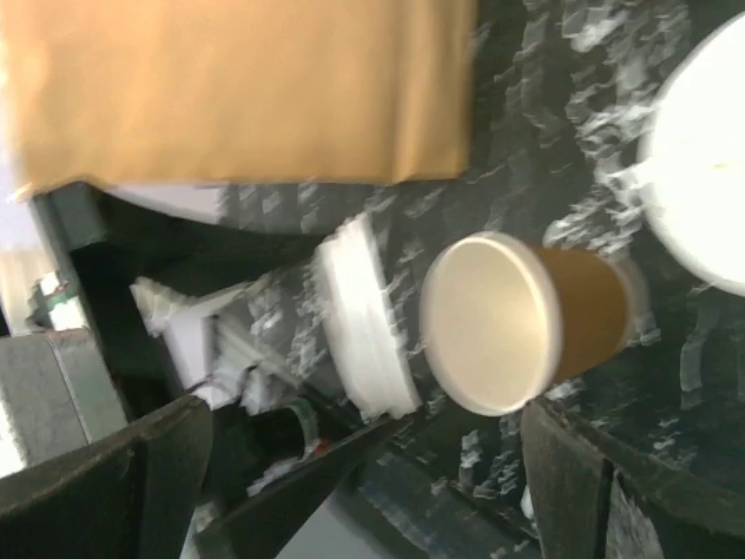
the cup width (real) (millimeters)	107
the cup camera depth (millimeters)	267
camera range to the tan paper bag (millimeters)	291
